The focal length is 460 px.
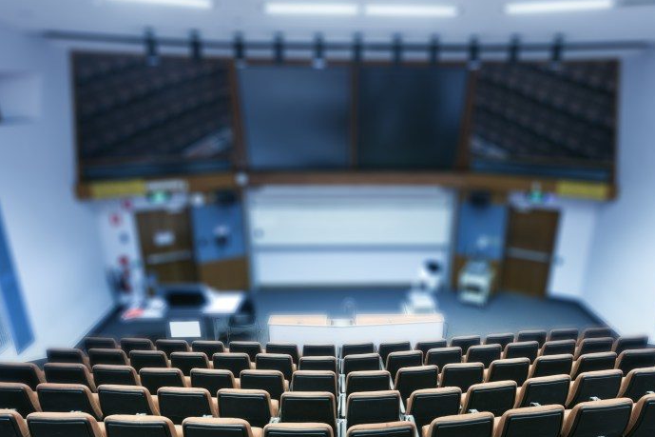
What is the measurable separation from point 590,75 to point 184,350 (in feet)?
31.0

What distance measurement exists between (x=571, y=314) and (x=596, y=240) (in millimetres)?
1806

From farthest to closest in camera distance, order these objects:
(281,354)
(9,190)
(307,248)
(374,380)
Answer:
(307,248) > (9,190) > (281,354) > (374,380)

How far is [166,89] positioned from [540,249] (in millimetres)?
9327

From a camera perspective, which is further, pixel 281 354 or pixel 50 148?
pixel 50 148

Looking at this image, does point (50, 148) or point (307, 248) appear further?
point (307, 248)

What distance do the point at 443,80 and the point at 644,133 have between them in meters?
4.14

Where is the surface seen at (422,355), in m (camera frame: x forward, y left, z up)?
(5.08, -1.10, -1.57)

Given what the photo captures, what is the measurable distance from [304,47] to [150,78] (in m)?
3.38

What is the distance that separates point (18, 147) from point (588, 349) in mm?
9390

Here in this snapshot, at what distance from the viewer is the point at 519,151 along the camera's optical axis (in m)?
10.4

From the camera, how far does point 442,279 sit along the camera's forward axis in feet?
38.7

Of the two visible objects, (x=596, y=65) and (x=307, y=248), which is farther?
(x=307, y=248)

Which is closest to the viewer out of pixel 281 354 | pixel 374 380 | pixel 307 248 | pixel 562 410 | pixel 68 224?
pixel 562 410

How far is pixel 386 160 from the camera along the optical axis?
36.4ft

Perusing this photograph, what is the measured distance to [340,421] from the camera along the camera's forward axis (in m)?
3.78

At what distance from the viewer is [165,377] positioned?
4539 mm

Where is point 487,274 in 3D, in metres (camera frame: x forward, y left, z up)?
(10.63, -3.83, -1.35)

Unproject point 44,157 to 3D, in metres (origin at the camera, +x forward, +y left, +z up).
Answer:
(9.15, 5.22, 1.08)

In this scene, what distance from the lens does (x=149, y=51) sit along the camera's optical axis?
28.5ft

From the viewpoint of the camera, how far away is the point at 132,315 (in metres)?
9.27

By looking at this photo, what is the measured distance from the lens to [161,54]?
10.3 metres

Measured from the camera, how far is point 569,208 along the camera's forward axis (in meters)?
10.4
